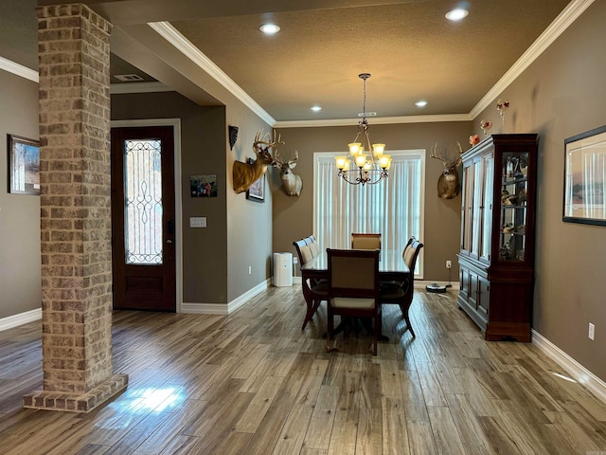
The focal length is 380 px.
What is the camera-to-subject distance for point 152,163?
4.97 m

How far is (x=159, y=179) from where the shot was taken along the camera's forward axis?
496cm

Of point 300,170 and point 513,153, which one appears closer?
point 513,153

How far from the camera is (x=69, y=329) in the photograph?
2504mm

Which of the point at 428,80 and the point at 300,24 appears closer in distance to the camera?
the point at 300,24

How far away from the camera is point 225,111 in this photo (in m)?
4.80

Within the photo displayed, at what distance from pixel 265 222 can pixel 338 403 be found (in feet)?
14.5

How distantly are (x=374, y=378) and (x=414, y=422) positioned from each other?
639mm

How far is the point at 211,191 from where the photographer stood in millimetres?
4832

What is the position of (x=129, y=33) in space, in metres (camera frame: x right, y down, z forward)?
(-1.35, -1.51, 2.98)

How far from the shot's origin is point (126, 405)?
254 centimetres

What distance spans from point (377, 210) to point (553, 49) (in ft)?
12.3

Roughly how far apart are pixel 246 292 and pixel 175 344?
1.93m

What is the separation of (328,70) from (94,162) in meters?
2.80

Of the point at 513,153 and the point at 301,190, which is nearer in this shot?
the point at 513,153

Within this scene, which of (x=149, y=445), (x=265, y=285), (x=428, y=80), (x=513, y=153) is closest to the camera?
(x=149, y=445)

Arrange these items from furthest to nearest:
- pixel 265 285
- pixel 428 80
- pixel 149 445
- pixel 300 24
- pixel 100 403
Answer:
pixel 265 285 → pixel 428 80 → pixel 300 24 → pixel 100 403 → pixel 149 445

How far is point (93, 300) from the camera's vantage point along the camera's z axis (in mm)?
2568

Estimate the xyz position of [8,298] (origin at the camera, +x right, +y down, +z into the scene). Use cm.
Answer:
(-329, 79, 427)

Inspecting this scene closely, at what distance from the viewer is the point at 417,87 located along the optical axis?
16.4 ft

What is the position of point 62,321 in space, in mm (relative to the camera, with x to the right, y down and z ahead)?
(-1579, 617, 2512)

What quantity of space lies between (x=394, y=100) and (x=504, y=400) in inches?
166

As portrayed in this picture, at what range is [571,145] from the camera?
10.1 ft
